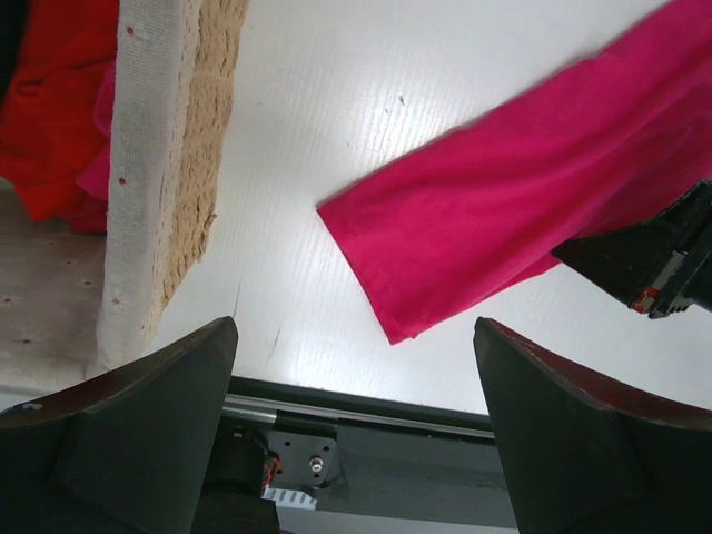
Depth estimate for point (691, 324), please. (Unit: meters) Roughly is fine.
0.44
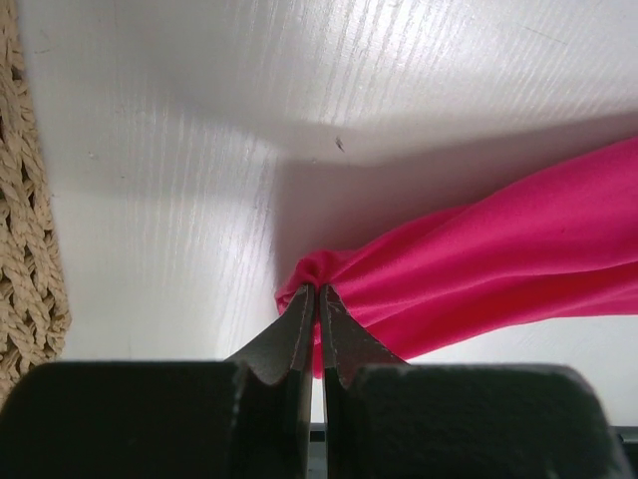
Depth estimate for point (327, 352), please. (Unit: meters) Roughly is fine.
0.08
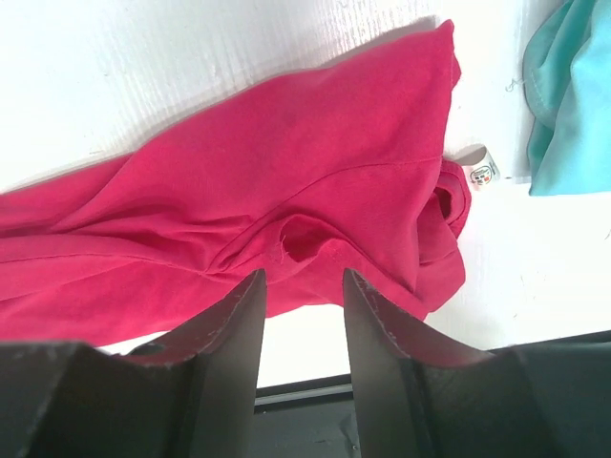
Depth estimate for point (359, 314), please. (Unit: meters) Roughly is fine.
0.11
